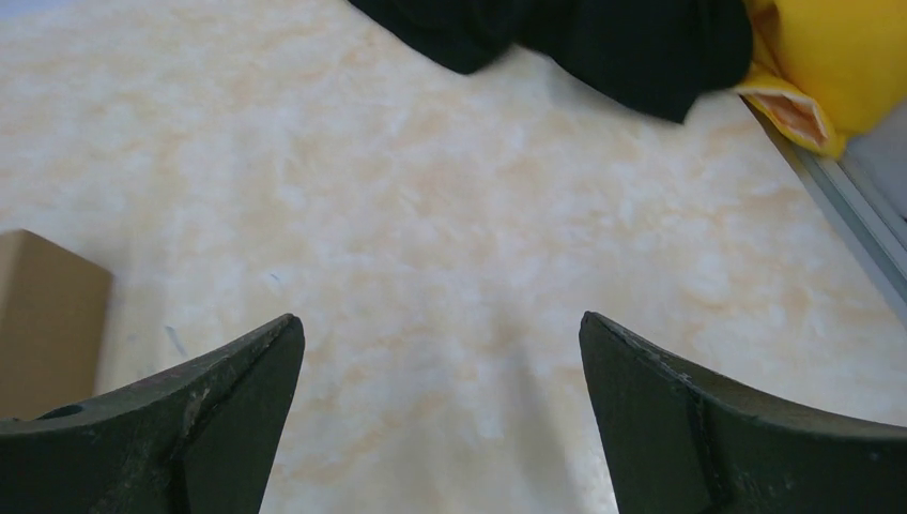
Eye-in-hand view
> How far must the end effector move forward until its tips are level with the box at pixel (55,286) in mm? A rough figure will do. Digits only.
70
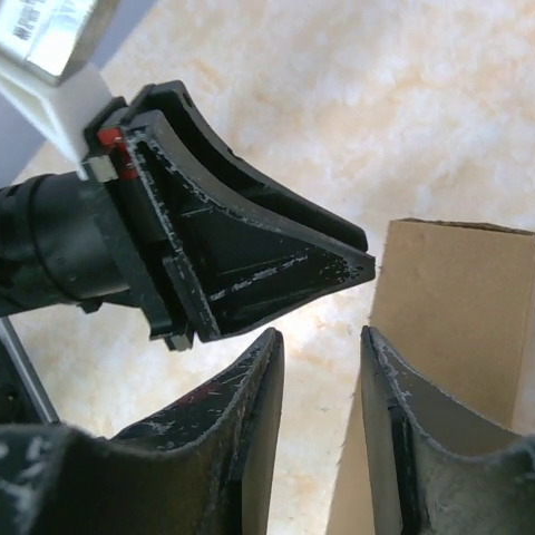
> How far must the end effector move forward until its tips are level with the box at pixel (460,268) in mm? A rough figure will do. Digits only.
43
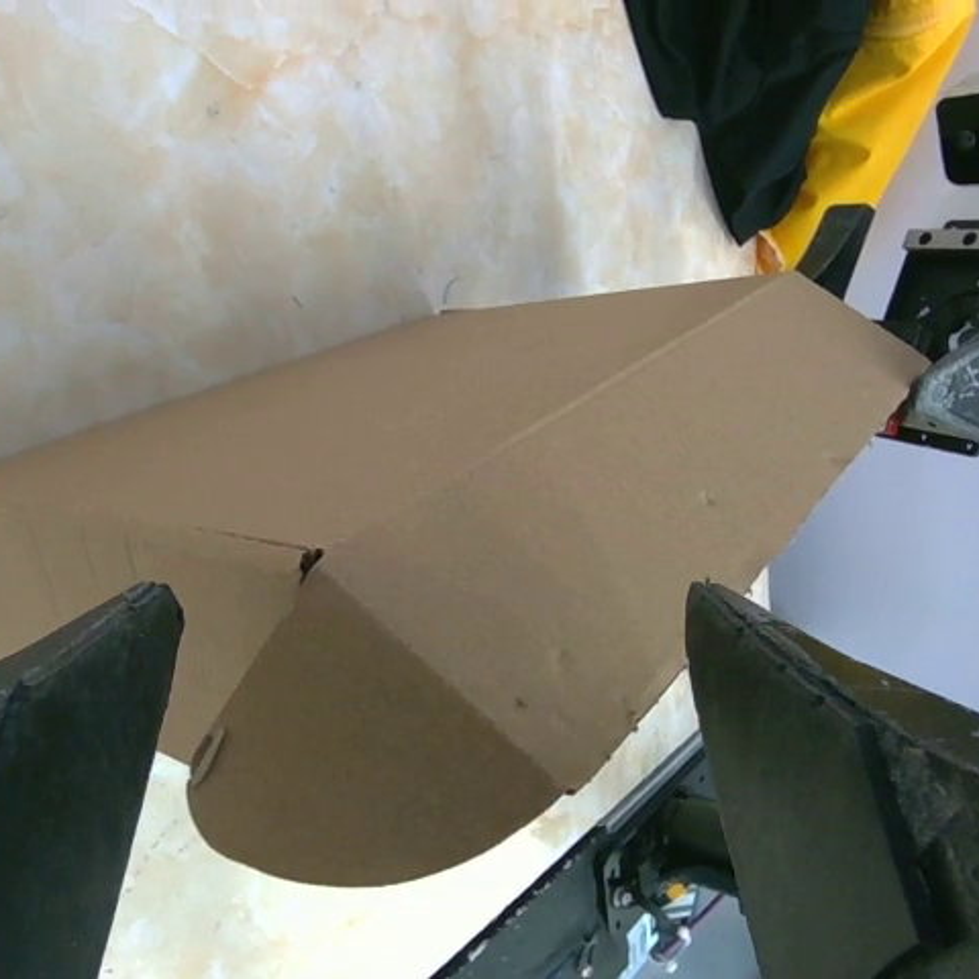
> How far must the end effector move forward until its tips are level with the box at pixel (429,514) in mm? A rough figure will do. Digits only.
21
